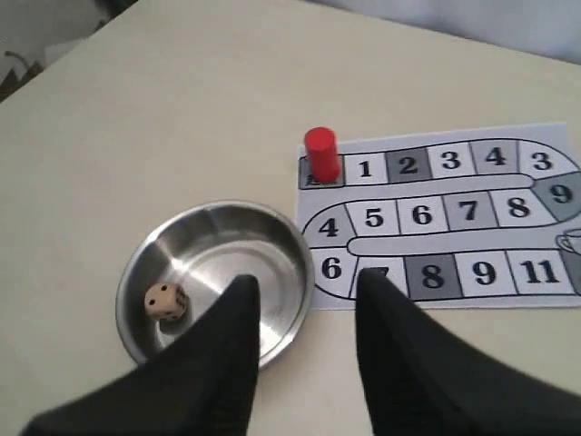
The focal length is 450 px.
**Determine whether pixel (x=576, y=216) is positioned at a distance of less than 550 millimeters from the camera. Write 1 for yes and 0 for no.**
1

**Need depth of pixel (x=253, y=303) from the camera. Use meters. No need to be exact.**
Somewhere near 0.11 meters.

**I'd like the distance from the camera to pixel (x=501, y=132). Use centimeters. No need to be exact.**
That's 51 centimeters.

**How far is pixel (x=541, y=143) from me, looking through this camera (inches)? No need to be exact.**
Pixel (x=541, y=143) sits about 19 inches away.

